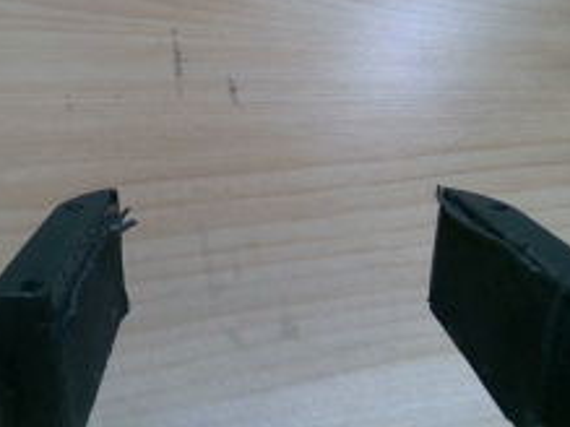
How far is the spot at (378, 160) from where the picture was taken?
22.0 cm
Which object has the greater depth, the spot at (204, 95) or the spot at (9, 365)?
The spot at (204, 95)
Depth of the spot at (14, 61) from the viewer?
20.7 cm
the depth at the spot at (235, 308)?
17.1 cm
